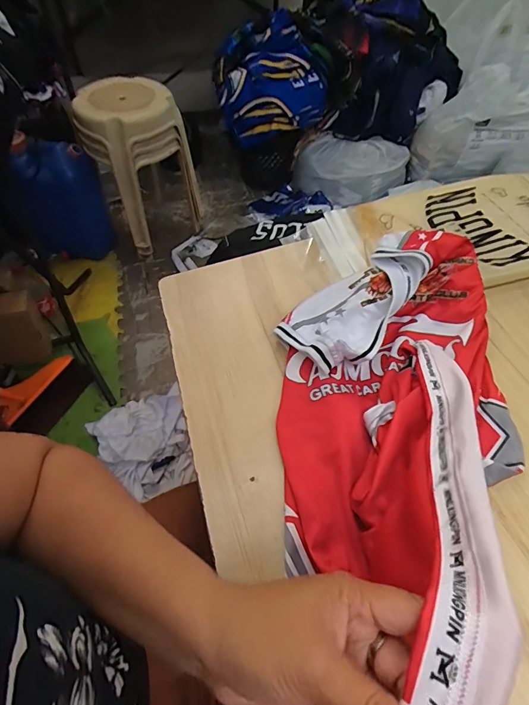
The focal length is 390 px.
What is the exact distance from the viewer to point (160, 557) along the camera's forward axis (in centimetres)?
24.3

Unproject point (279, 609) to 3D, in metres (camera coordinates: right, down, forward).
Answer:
(0.007, 0.128, 0.194)

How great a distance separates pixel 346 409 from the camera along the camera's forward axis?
0.444m

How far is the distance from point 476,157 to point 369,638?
195.1cm

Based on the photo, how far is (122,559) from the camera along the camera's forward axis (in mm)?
244

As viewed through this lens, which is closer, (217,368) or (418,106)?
(217,368)

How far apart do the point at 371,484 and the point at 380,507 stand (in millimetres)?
22

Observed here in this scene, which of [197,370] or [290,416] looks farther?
[197,370]

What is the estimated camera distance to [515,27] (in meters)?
1.720

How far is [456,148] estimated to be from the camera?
5.133ft

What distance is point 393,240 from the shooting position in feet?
1.762

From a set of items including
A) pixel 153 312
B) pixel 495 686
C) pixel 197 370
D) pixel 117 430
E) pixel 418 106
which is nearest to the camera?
pixel 495 686

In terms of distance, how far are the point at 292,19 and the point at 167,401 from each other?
1459 mm

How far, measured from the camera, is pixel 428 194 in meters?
0.637

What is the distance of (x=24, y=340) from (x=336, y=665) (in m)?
1.174

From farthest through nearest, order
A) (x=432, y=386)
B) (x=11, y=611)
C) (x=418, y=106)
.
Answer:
(x=418, y=106)
(x=432, y=386)
(x=11, y=611)

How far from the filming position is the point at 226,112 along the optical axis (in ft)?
5.169

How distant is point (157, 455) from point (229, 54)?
4.644 feet

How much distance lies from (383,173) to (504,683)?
175.7cm

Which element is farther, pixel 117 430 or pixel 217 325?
pixel 117 430

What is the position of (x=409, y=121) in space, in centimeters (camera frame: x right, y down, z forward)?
(62.6, -99.5, 167.4)

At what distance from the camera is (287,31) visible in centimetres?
142.8

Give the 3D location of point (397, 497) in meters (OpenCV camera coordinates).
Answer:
(0.123, 0.134, 0.358)
